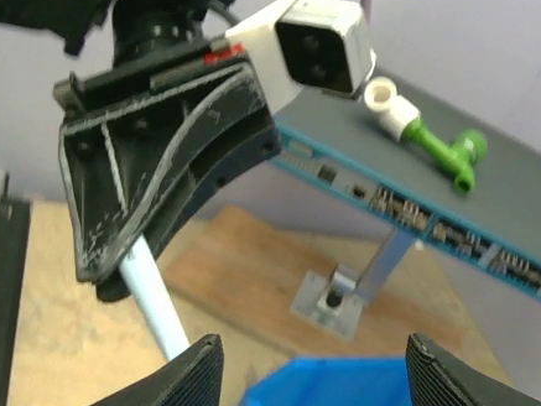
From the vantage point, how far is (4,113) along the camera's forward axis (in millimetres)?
723

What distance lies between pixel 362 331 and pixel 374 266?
118 mm

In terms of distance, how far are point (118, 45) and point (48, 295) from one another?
1.419 feet

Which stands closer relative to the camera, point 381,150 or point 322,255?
point 381,150

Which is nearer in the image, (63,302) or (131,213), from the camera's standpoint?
(131,213)

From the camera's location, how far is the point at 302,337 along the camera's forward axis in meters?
0.727

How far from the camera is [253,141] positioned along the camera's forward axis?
28.6 cm

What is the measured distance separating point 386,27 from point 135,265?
2.052ft

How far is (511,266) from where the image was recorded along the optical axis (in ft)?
1.658

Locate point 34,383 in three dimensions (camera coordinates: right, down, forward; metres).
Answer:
(-0.239, 0.183, 0.569)

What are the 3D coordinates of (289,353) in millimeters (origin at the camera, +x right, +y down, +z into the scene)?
(26, 197, 704)

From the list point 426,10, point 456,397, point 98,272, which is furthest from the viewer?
point 426,10

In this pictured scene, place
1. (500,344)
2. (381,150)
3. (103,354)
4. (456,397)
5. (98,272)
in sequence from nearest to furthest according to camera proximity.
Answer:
(456,397) < (98,272) < (381,150) < (103,354) < (500,344)

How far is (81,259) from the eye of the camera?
0.786 ft

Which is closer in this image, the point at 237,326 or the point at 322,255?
the point at 237,326

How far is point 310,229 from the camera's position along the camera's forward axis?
96.1cm

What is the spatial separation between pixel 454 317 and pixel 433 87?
1.288ft

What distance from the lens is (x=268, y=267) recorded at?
0.809 m

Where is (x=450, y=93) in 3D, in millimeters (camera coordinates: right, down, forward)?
(292, -178, 850)

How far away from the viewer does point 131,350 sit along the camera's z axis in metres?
0.636

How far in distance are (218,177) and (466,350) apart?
27.43 inches

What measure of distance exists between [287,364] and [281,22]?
0.390m

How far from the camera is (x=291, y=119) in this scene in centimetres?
52.8
